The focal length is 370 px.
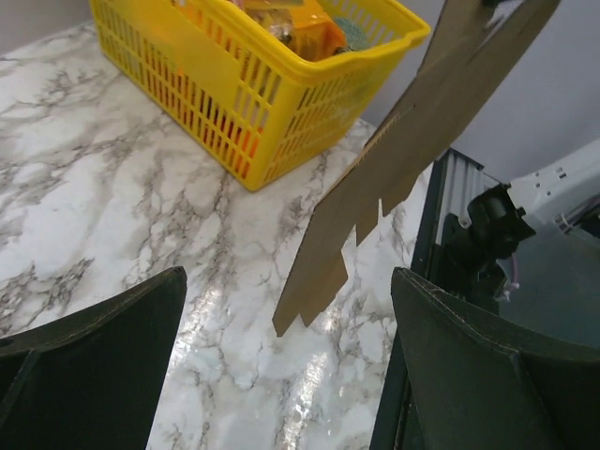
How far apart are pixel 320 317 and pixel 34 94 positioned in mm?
520

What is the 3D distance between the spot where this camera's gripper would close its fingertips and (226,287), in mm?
325

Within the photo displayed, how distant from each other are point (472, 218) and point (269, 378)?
0.377m

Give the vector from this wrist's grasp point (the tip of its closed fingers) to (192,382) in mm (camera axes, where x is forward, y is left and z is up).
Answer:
(232, 108, -141)

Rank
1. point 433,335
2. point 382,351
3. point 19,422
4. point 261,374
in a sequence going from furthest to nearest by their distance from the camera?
point 382,351
point 261,374
point 433,335
point 19,422

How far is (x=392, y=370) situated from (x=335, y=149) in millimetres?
406

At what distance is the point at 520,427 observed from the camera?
0.208 feet

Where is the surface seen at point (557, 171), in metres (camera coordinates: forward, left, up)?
(0.467, -0.327, 0.075)

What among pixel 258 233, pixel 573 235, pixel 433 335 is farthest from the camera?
pixel 573 235

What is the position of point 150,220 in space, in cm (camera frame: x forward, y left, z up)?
(47.5, 19.7, 1.1)

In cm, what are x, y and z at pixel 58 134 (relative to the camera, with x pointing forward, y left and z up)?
(50.2, 33.7, 13.1)

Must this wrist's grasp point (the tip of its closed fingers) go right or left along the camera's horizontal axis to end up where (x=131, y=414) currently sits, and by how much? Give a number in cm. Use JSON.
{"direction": "left", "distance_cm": 4.2}

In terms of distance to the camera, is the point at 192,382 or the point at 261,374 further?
the point at 261,374

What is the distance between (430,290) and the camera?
114mm

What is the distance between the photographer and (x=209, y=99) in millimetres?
495

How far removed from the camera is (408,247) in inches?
24.02

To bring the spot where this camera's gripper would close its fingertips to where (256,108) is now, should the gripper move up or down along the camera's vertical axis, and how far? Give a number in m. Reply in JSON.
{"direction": "up", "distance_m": 0.166}

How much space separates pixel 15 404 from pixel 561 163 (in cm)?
56.7

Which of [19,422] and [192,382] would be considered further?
[192,382]

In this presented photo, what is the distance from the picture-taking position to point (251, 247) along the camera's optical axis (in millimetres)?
504

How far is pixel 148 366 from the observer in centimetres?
11.3

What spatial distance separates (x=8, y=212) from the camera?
0.417 m

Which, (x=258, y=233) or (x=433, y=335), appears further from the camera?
(x=258, y=233)

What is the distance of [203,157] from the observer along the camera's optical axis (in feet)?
1.873

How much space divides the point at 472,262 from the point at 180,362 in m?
0.461

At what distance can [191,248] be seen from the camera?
47.2 centimetres

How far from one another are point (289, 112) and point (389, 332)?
0.316 metres
